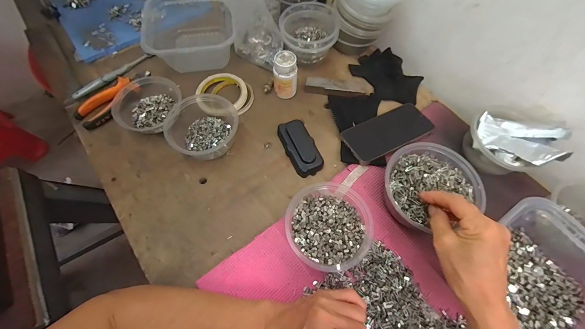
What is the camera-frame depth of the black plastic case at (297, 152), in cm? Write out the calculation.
Edge pixels: (287, 122), (314, 175)
True size across the view ≈ 10.6 cm
Size in pixels = √((314 − 287)² + (175 − 122)²) = 59 px
Focal length ≈ 260 px
Depth = focal length × true size ÷ size in pixels = 260 × 10.6 ÷ 59 = 46.7 cm
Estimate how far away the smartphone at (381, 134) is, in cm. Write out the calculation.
Edge pixels: (350, 150), (424, 115)
True size across the view ≈ 14.8 cm
Size in pixels = √((424 − 350)² + (150 − 115)²) = 82 px
Depth = focal length × true size ÷ size in pixels = 260 × 14.8 ÷ 82 = 46.9 cm
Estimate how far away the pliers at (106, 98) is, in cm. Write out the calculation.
Edge pixels: (75, 119), (130, 80)
True size across the view ≈ 12.7 cm
Size in pixels = √((130 − 75)² + (119 − 80)²) = 67 px
Depth = focal length × true size ÷ size in pixels = 260 × 12.7 ÷ 67 = 49.3 cm
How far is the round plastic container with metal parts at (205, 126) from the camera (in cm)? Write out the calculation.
Edge pixels: (163, 126), (238, 126)
True size across the view ≈ 13.3 cm
Size in pixels = 238 − 163 = 75 px
Depth = focal length × true size ÷ size in pixels = 260 × 13.3 ÷ 75 = 46.1 cm
